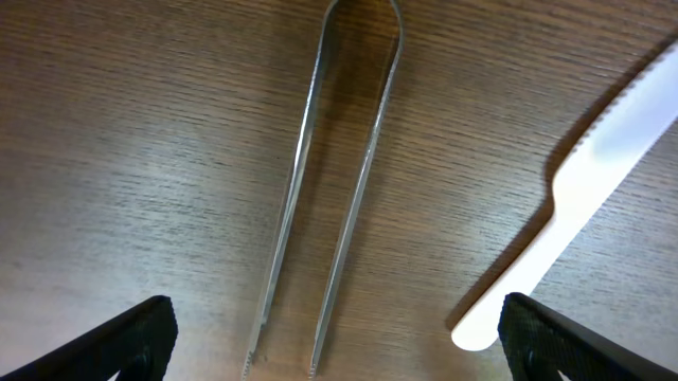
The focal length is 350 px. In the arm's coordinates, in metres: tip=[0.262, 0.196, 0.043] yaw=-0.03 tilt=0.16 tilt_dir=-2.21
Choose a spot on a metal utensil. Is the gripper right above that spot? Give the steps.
Metal utensil: at (292, 188)
Where the gripper would land: (350, 200)
Gap right in the image ≈ -0.024 m
Gap up in the image ≈ 0.004 m
Image right, in the arm's axes = (cos(yaw), sin(yaw)) = (cos(-0.03), sin(-0.03)) = (1.000, -0.030)
Image up, in the arm's axes = (-sin(yaw), cos(yaw)) = (0.030, 1.000)
Move = gap right * image right + gap up * image up = -0.024 * (1.000, -0.030) + 0.004 * (0.030, 1.000) = (-0.024, 0.005) m
Target = tip + move = (0.262, 0.196) + (-0.024, 0.005) = (0.238, 0.201) m
Distance to move = sqrt((-0.024)^2 + 0.005^2) = 0.025 m
Lined up (within 0.02 m)? 0.025 >= 0.02, so no
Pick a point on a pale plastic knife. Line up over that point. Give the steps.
Pale plastic knife: at (639, 115)
Where the gripper would land: (350, 200)
Gap right in the image ≈ 0.092 m
Gap up in the image ≈ 0.042 m
Image right, in the arm's axes = (cos(yaw), sin(yaw)) = (cos(-0.03), sin(-0.03)) = (1.000, -0.030)
Image up, in the arm's axes = (-sin(yaw), cos(yaw)) = (0.030, 1.000)
Move = gap right * image right + gap up * image up = 0.092 * (1.000, -0.030) + 0.042 * (0.030, 1.000) = (0.093, 0.039) m
Target = tip + move = (0.262, 0.196) + (0.093, 0.039) = (0.355, 0.235) m
Distance to move = sqrt(0.093^2 + 0.039^2) = 0.101 m
Lined up before the move (within 0.02 m)? 0.101 >= 0.02, so no
